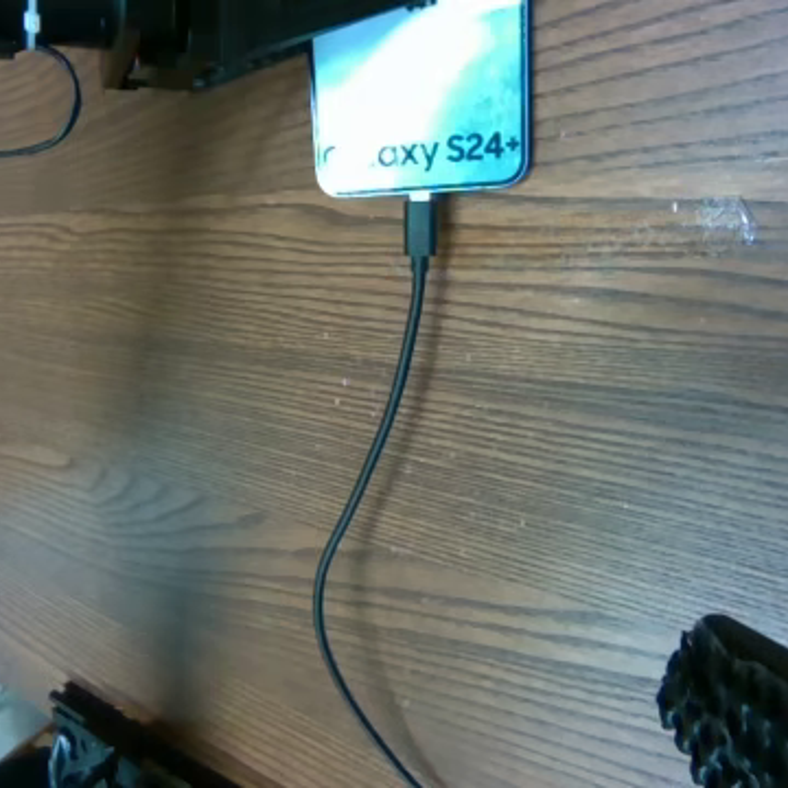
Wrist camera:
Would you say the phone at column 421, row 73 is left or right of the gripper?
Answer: Right.
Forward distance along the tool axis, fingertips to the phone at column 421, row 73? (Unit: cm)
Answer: Around 21.0 cm.
